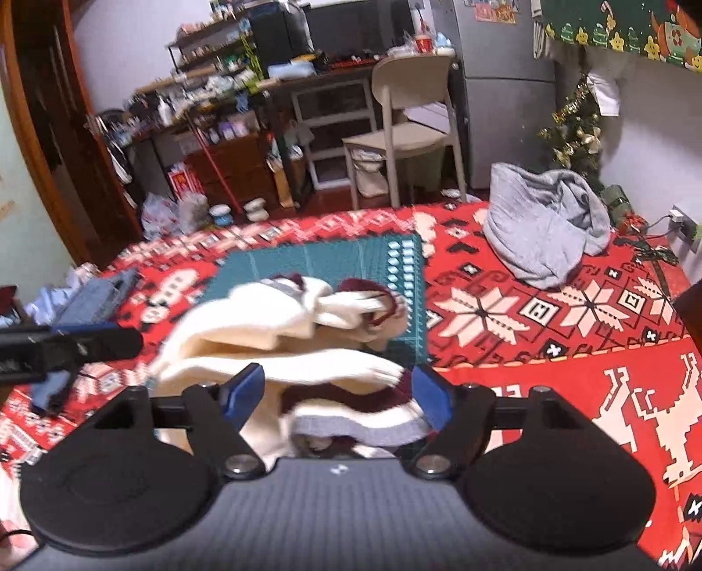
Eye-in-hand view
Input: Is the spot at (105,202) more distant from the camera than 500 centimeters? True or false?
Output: false
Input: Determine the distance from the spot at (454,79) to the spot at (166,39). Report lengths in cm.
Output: About 184.1 centimeters.
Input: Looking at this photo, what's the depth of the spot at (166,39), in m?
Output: Somewhere near 1.444 meters.
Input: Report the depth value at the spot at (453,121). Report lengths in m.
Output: Roughly 1.045 meters from the viewpoint.
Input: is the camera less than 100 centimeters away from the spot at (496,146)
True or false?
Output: false
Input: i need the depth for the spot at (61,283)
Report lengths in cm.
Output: I'd say 130.7 centimeters.
